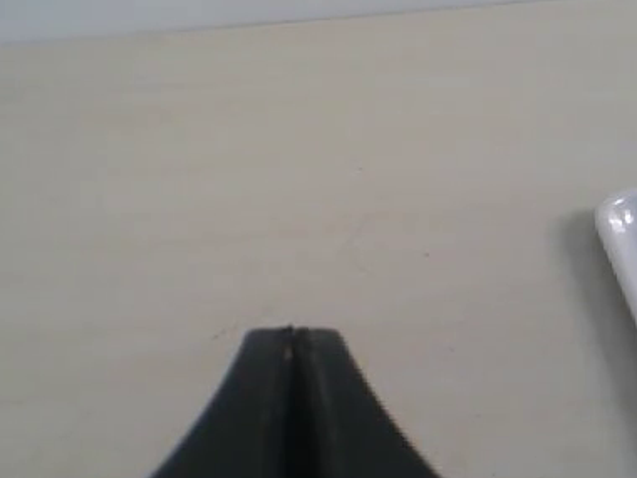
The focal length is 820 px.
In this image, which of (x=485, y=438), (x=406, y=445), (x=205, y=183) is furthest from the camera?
(x=205, y=183)

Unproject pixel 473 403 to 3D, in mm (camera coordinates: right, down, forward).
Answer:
(64, 68, 354)

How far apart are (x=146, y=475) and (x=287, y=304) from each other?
108 millimetres

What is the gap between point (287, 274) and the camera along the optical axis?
0.422 meters

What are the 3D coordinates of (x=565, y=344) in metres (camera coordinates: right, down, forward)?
(0.110, 0.046, 0.378)

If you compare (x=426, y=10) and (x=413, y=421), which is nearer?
(x=413, y=421)

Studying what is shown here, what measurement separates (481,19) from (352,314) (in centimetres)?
36.0

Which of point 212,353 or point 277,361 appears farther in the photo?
point 212,353

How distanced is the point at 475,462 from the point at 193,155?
0.889 ft

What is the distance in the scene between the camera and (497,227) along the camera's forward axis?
446 millimetres

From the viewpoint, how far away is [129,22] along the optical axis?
2.175 ft

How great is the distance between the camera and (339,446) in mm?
86

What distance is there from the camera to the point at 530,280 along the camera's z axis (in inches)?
16.20

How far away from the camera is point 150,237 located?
453 millimetres

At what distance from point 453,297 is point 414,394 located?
64 millimetres

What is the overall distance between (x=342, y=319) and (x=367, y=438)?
307 mm

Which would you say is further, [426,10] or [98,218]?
[426,10]

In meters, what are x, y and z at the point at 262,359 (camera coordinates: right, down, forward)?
(-0.007, 0.015, 0.105)

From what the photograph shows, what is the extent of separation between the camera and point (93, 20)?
0.658 meters

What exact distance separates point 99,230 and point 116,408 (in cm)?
13.1

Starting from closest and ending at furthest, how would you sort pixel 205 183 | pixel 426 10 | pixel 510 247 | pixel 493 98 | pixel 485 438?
pixel 485 438
pixel 510 247
pixel 205 183
pixel 493 98
pixel 426 10

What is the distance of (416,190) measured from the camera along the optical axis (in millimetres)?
475

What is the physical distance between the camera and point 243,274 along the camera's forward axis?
0.424 metres
